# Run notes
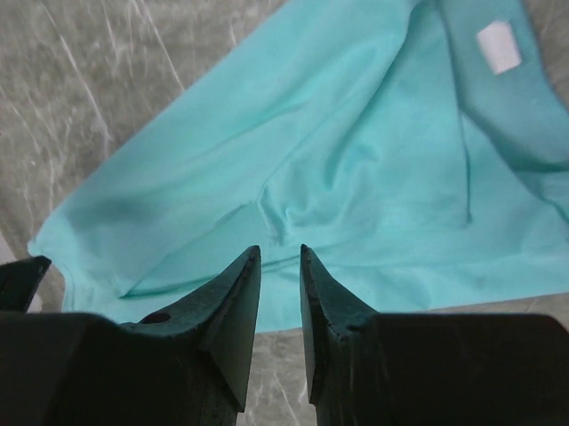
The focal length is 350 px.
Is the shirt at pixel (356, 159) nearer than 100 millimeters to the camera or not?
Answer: No.
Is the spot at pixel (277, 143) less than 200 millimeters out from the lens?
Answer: No.
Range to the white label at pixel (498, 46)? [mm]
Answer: 188 millimeters.
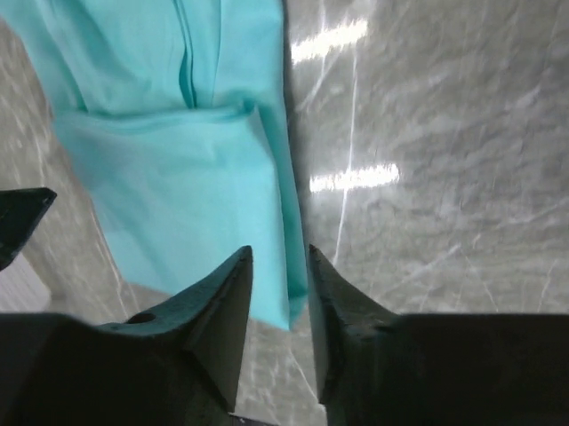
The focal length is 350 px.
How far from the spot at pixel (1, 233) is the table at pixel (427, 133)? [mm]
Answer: 328 millimeters.
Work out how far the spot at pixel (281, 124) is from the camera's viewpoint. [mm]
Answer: 235 millimeters.
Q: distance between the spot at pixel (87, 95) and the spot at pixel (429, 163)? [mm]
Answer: 278 millimeters.
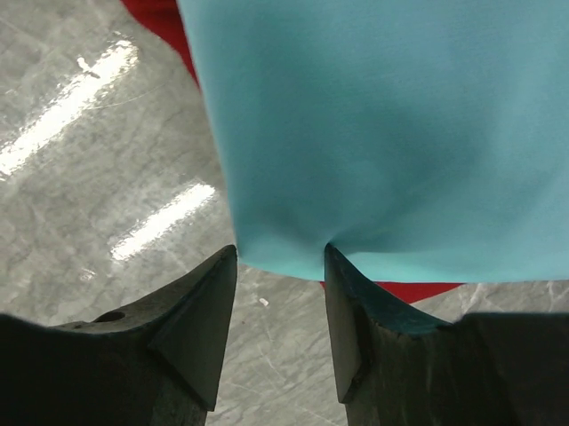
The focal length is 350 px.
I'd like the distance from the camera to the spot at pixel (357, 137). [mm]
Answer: 126 millimeters.
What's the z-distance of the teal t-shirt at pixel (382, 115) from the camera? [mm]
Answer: 122 millimeters.
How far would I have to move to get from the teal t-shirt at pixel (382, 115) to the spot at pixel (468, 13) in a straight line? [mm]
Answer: 39 millimeters.
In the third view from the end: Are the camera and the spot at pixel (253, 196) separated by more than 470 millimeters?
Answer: No.
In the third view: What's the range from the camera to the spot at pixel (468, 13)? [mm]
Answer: 106 millimeters.
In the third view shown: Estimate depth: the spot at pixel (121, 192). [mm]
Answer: 158 millimeters.
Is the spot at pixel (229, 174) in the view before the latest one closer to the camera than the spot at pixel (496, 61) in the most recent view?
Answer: No.
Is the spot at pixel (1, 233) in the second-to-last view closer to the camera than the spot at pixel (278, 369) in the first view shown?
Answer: Yes.
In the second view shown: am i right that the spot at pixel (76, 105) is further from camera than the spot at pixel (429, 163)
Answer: Yes.
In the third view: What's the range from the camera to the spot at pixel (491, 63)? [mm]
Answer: 113 millimeters.
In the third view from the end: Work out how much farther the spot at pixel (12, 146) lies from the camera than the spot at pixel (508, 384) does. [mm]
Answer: 392 millimeters.
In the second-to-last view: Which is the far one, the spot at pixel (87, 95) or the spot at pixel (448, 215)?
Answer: The spot at pixel (87, 95).
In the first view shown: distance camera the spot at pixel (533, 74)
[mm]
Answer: 195 millimeters.
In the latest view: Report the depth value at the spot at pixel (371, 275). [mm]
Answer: 160 millimeters.
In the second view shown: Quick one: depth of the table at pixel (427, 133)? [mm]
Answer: 214 millimeters.
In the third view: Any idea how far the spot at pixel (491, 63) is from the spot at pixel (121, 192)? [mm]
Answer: 155 millimeters.
